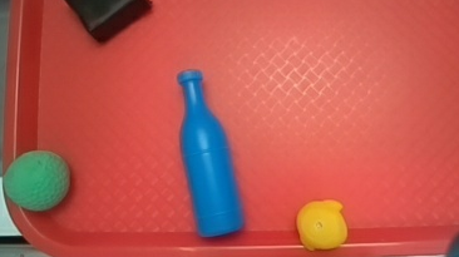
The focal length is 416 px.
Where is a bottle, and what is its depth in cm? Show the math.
Pixel: (207, 154)
Edges: (189, 70), (223, 236)
Apparent size = sqrt((223 - 189)^2 + (236 - 70)^2) = 169 px
Physical size: about 11.5 cm
Depth = focal length * physical size / apparent size = 416 * 11.5 / 169 = 28.3 cm
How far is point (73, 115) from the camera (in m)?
0.295
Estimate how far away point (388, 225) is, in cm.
29.1
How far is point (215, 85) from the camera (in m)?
0.299
